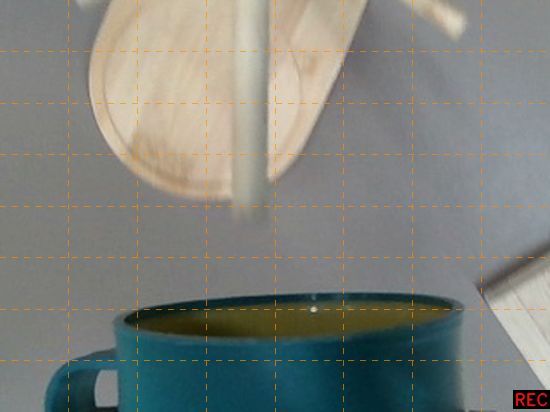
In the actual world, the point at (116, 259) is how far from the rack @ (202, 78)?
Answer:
Roughly 143 millimeters.
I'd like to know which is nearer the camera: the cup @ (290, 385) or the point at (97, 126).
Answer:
The cup @ (290, 385).
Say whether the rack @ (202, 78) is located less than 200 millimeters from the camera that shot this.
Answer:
No.
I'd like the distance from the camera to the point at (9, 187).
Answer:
Roughly 451 millimeters.
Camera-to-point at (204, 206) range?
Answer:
Roughly 451 millimeters.
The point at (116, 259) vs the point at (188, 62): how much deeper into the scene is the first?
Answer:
Roughly 62 millimeters.
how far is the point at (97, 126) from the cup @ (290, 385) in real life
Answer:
Roughly 346 millimeters.
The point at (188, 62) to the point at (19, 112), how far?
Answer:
Roughly 114 millimeters.
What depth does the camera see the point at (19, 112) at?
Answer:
Roughly 432 millimeters.
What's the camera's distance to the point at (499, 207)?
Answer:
Roughly 443 millimeters.
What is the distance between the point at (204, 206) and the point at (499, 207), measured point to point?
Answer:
Roughly 199 millimeters.
